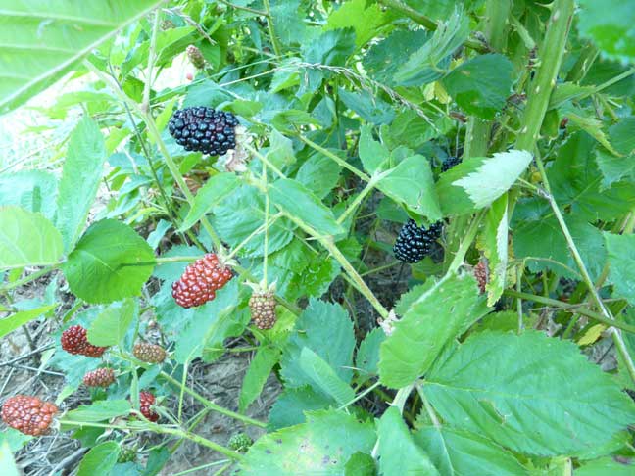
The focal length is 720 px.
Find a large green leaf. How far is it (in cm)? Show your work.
Pixel: (78, 174)
Endpoints: (66, 251), (91, 119)
Span in the image = sqrt((91 - 66)**2 + (251 - 119)**2) = 134 px
Actual span ~ 5.5 cm
Depth = focal length * actual span / span in the image = 720 * 5.5 / 134 = 29.6 cm
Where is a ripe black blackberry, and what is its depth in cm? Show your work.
Pixel: (204, 129)
Endpoints: (168, 123), (235, 136)
Span in the image = sqrt((235 - 168)**2 + (136 - 123)**2) = 68 px
Actual span ~ 2.7 cm
Depth = focal length * actual span / span in the image = 720 * 2.7 / 68 = 28.6 cm
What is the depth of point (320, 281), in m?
0.350
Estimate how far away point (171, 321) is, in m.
0.392
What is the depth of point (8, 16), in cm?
18.1
